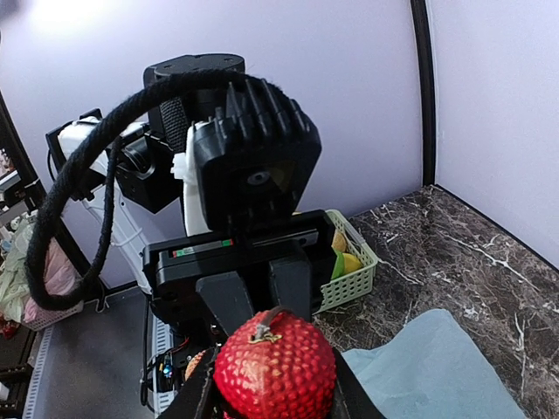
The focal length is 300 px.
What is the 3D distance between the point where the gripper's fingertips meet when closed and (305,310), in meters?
0.035

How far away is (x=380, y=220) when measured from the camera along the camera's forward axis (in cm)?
72.9

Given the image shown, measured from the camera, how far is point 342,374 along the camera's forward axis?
7.4 centimetres

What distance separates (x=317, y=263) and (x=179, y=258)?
0.078 metres

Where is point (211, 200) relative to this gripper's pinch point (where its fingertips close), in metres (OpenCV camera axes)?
(-0.020, -0.055, 0.002)

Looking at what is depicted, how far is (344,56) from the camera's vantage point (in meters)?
0.620

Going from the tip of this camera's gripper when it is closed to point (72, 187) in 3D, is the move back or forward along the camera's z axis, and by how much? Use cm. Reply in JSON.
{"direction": "back", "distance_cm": 3.0}

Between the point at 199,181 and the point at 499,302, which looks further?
the point at 499,302

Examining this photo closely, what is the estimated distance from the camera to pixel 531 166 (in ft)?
1.539

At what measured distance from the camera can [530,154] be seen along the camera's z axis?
46.2 cm

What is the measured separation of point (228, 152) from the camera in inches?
2.95

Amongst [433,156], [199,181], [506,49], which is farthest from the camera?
[433,156]

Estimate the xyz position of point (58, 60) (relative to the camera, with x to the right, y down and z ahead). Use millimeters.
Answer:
(-429, -301, 446)

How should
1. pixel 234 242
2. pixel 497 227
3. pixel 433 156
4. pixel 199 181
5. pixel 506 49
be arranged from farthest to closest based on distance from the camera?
pixel 433 156 → pixel 497 227 → pixel 506 49 → pixel 234 242 → pixel 199 181

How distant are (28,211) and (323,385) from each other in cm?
85.9

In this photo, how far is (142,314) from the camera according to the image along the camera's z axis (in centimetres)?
62.6

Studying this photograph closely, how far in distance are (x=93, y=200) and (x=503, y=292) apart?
0.751 m

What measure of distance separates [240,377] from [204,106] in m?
0.140

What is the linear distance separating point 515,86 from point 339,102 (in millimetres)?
416

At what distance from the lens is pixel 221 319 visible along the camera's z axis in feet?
0.384

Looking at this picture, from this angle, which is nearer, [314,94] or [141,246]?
[141,246]

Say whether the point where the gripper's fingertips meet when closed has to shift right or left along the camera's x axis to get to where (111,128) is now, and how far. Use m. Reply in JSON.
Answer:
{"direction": "left", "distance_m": 0.040}

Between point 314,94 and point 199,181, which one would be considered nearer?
point 199,181

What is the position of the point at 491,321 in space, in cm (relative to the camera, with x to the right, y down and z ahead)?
(39.2, 19.9, 40.9)

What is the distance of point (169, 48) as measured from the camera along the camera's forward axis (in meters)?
0.512

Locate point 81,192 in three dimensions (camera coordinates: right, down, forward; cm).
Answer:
(-28.8, -2.7, 39.1)

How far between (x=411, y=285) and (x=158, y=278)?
538 millimetres
